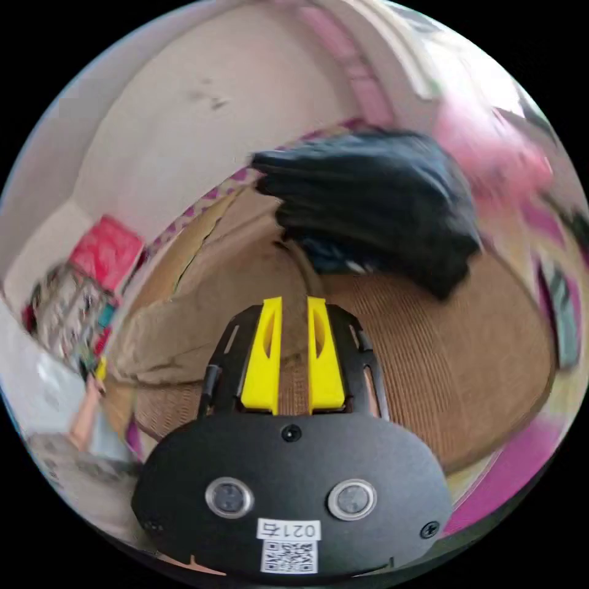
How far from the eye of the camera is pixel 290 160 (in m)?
0.309

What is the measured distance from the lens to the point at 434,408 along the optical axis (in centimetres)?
19.1

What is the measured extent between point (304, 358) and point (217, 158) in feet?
8.616

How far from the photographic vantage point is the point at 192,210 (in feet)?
7.261

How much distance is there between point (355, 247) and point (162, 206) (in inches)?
126.97

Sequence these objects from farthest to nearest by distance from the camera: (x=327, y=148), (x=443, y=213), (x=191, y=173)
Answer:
(x=191, y=173)
(x=327, y=148)
(x=443, y=213)

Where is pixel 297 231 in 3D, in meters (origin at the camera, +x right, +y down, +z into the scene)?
(0.000, -0.186, 0.442)

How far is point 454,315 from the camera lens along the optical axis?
9.82 inches

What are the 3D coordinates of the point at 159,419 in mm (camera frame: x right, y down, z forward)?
(-430, 367, 370)

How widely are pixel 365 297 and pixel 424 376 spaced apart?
194mm

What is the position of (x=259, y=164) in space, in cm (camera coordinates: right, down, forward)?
(-9.3, -34.4, 35.5)

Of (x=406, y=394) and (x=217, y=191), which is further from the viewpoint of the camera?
(x=217, y=191)

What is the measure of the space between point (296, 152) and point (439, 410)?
0.560m

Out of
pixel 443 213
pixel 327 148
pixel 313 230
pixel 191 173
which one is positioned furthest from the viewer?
pixel 191 173

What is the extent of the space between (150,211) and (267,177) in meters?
3.233

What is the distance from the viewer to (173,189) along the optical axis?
1942 mm

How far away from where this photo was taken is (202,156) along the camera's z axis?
1.653m

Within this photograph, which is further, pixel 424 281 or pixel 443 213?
pixel 424 281

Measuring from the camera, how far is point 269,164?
1.123 feet

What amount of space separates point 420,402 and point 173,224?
3.447 metres

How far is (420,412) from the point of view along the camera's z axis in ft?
0.650

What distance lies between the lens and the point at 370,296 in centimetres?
34.9

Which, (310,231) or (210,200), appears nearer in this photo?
(310,231)
